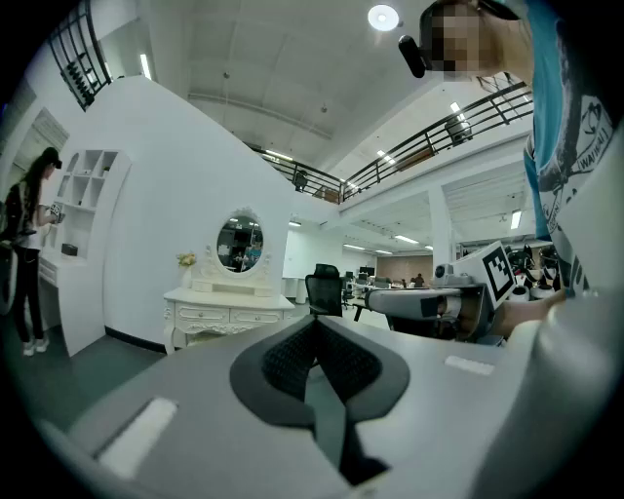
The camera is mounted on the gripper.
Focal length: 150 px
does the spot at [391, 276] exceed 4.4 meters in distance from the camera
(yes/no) Yes
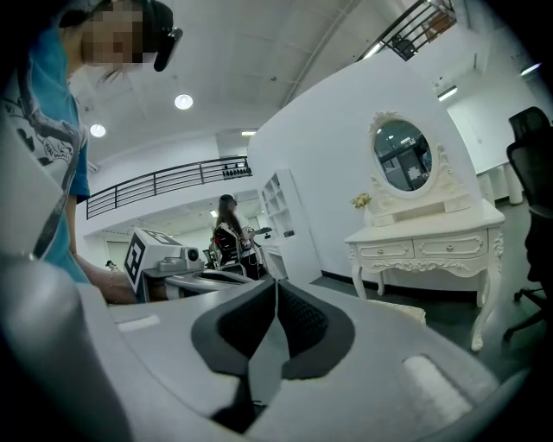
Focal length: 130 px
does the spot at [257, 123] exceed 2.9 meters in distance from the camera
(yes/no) Yes
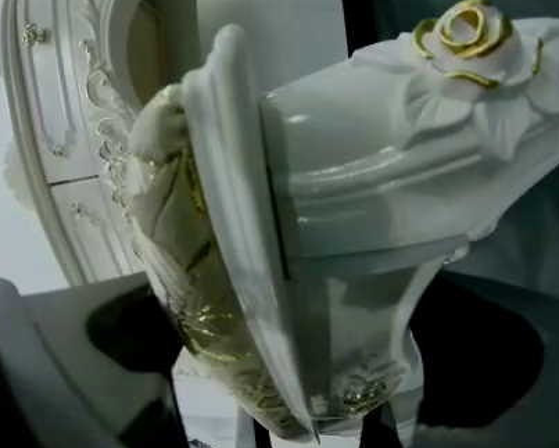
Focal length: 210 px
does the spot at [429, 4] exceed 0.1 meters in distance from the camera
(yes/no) Yes
